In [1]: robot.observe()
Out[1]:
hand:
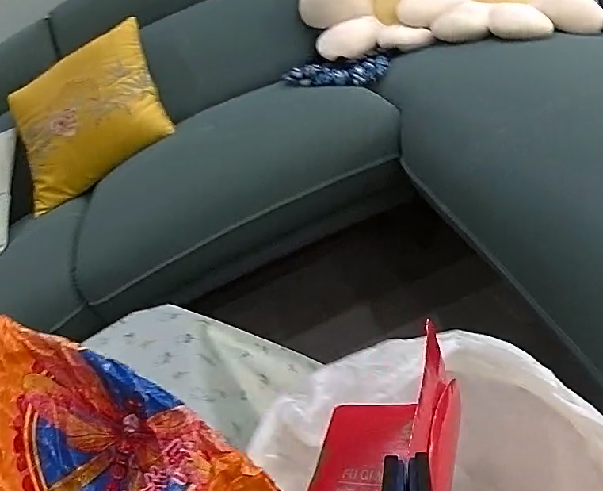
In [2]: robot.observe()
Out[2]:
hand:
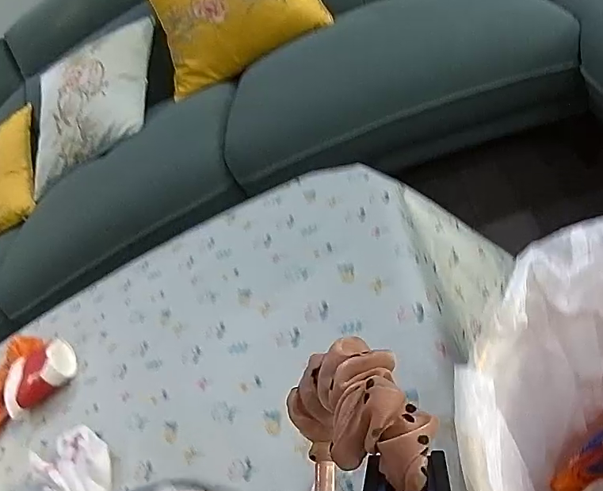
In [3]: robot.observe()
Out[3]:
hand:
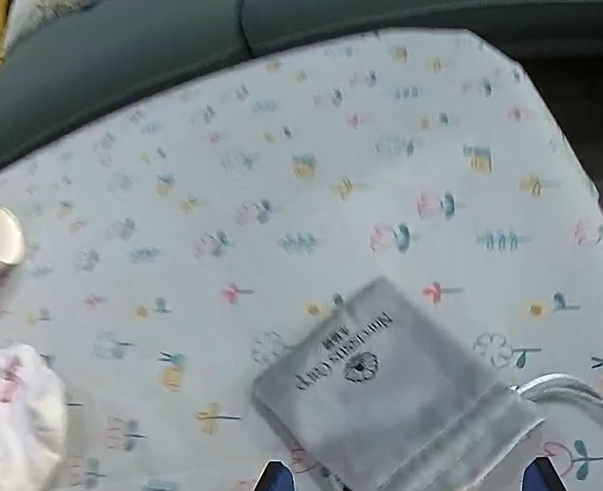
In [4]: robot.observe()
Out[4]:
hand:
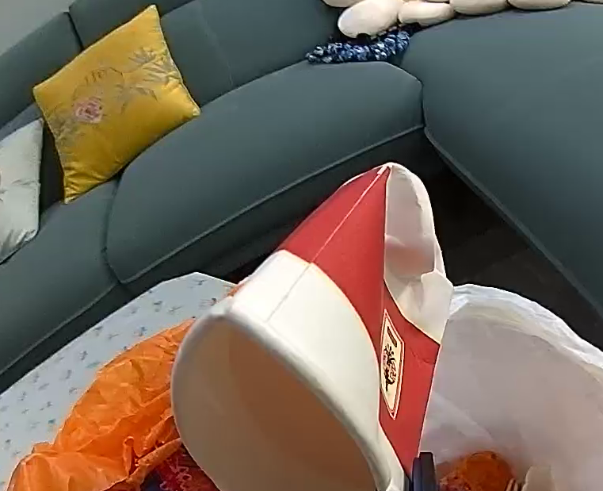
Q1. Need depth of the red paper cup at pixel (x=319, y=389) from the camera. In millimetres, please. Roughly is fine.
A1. 82 millimetres

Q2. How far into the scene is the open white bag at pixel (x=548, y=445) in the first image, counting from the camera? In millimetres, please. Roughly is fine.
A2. 288 millimetres

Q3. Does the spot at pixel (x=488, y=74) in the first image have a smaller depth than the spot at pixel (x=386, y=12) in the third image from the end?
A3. yep

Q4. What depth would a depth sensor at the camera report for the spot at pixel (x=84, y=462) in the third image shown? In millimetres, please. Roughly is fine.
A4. 209 millimetres

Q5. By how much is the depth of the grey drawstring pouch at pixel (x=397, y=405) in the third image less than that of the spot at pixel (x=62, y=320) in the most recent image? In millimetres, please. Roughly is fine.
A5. 770 millimetres

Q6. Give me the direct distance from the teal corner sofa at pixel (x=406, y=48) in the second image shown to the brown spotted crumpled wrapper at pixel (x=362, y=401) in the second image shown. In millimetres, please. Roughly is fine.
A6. 862 millimetres

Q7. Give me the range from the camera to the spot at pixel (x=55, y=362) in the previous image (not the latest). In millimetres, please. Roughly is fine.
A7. 256 millimetres

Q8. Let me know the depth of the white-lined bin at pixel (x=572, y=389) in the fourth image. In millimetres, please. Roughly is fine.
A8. 282 millimetres

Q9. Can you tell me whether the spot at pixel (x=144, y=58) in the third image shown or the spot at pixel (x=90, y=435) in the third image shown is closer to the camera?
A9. the spot at pixel (x=90, y=435) in the third image shown

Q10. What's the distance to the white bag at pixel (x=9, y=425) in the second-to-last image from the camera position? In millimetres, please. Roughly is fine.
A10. 220 millimetres

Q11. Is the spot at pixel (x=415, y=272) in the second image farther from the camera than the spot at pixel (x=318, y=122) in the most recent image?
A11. nope

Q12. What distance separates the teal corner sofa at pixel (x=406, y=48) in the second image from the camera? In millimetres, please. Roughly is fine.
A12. 850 millimetres

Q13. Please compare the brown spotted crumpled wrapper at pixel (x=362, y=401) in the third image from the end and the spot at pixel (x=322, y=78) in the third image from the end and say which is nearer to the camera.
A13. the brown spotted crumpled wrapper at pixel (x=362, y=401) in the third image from the end

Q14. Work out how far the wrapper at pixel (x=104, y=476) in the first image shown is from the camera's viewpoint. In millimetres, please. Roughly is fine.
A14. 127 millimetres

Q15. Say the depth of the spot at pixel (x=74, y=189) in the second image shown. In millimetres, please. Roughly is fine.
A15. 1108 millimetres

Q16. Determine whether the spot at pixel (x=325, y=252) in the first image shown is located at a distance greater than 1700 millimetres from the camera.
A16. nope

